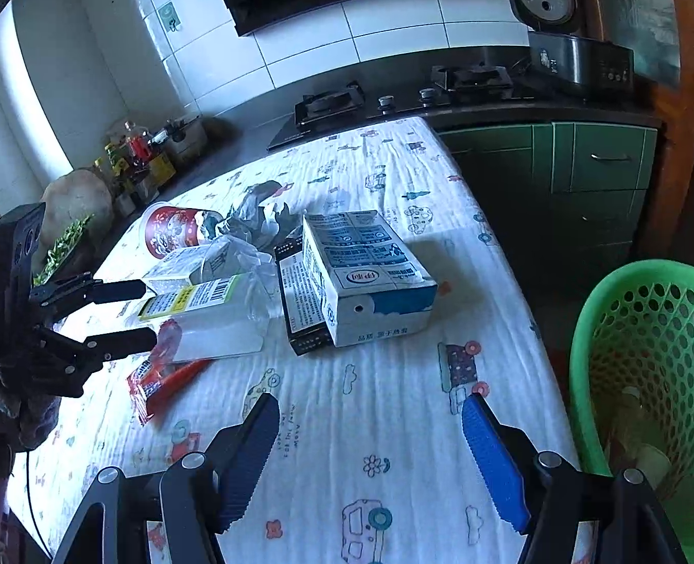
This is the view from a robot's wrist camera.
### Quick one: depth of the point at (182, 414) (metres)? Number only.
0.217

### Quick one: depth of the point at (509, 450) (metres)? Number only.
0.071

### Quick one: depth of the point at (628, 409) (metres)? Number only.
0.247

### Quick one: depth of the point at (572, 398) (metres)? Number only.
0.151

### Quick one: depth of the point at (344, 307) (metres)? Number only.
0.174

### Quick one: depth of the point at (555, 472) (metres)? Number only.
0.057

